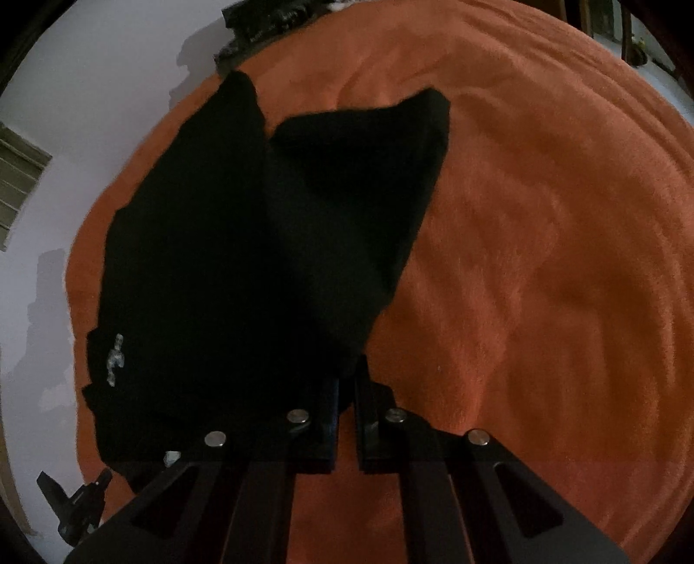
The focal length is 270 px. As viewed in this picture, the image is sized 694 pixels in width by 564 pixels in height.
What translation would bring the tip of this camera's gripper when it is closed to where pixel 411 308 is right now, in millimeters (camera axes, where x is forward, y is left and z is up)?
(4, -34, 29)

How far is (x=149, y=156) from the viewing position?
47.6 centimetres

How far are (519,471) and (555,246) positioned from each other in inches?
4.46

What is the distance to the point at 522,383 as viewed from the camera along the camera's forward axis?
0.101 m

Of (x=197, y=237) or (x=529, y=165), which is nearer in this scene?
(x=529, y=165)

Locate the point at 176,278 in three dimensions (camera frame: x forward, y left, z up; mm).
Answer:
(192, 140, 13)

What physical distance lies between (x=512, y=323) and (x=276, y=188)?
159 mm

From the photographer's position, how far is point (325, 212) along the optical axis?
0.148m

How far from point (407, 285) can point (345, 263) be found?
0.112 feet

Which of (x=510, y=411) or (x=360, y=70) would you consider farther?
(x=360, y=70)

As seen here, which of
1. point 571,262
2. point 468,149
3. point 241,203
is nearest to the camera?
point 571,262

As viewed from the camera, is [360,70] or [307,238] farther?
[360,70]

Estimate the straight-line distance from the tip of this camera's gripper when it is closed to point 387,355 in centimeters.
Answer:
2.3

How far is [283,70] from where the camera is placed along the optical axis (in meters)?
0.286

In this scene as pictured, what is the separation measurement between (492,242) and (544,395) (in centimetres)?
8.2

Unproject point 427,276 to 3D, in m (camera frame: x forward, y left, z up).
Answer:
(0.134, -0.044, 0.009)

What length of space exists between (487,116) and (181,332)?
26.9 centimetres

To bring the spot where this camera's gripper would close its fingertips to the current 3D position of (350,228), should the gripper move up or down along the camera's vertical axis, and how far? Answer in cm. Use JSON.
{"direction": "up", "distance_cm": 7.2}

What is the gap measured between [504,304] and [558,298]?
0.100ft

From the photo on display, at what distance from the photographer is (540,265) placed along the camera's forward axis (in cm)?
10.8

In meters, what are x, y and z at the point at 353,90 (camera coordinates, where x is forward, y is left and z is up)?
(0.202, -0.010, 0.195)

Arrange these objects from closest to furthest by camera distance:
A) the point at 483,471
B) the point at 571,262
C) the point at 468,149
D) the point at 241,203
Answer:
the point at 483,471 → the point at 571,262 → the point at 468,149 → the point at 241,203

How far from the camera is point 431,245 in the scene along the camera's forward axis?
0.137m

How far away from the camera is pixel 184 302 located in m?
0.178

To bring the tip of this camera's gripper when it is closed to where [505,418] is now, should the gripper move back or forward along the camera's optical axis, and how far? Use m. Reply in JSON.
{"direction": "back", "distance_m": 0.029}

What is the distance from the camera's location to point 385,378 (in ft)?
0.436

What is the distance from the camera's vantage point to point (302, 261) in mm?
139
